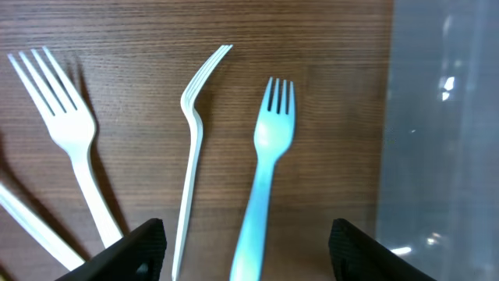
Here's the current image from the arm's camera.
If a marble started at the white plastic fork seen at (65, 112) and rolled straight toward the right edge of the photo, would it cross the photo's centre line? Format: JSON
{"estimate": "yes"}
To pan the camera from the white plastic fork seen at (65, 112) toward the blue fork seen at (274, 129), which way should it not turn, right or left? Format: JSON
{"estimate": "left"}
